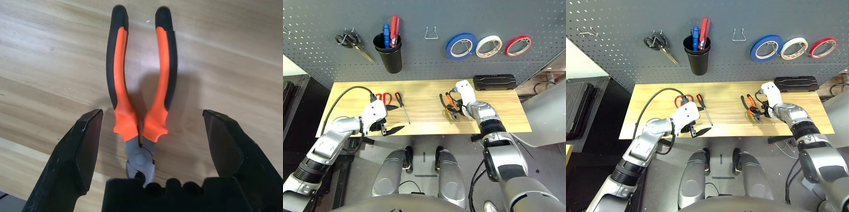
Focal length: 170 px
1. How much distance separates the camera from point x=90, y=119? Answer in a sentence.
Point x=90, y=119 sits 4.1 inches from the camera.
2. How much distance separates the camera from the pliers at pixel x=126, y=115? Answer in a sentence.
The estimated depth of the pliers at pixel x=126, y=115 from the camera is 5.3 inches.
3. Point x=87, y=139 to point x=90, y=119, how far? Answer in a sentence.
The vector from point x=87, y=139 to point x=90, y=119 has a length of 0.5 inches.
